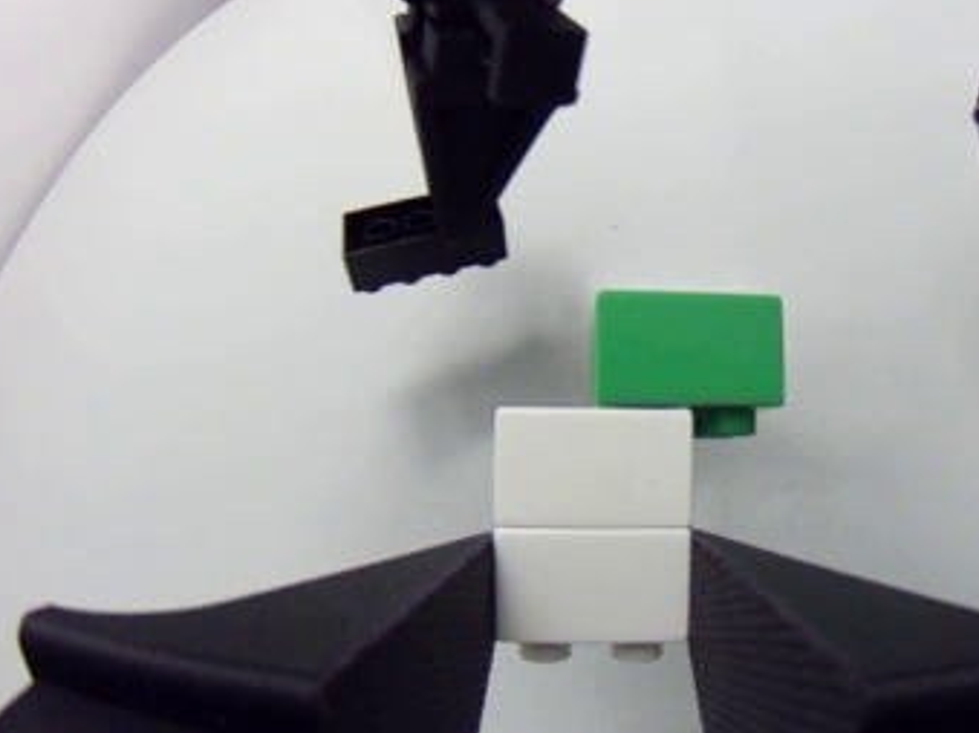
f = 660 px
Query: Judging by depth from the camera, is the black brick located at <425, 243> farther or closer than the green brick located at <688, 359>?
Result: farther
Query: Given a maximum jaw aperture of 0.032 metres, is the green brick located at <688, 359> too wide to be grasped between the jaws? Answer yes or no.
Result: no
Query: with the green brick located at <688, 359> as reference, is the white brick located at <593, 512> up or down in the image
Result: down
